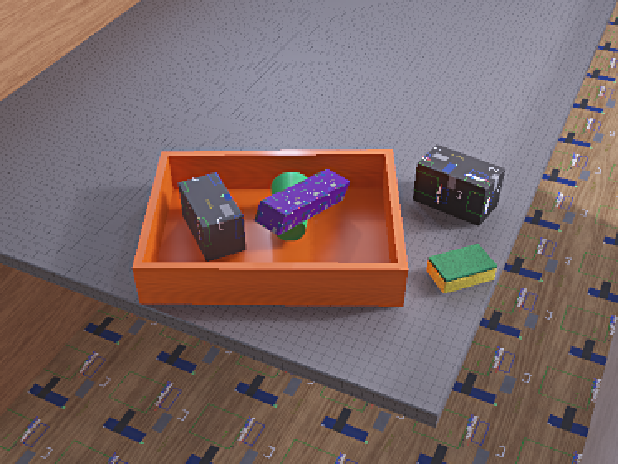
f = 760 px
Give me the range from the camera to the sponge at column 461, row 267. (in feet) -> Around 3.8 ft.
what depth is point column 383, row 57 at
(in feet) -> Estimated at 5.7 ft.
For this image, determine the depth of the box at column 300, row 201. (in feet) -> About 3.9 ft.
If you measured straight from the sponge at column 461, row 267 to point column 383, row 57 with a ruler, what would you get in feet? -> Approximately 2.4 ft.
